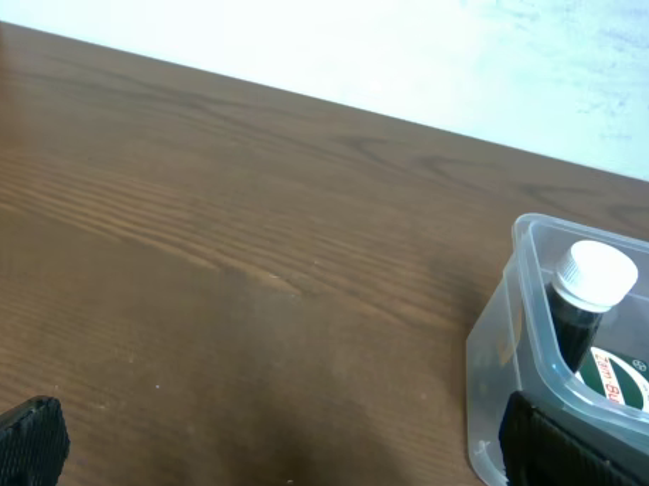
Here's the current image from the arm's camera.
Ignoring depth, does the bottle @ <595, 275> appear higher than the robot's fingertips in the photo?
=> yes
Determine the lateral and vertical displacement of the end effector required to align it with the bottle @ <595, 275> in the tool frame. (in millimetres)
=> 147 to the right, 27 down
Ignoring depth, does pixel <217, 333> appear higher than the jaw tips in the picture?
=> yes
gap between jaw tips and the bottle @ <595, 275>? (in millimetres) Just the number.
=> 187
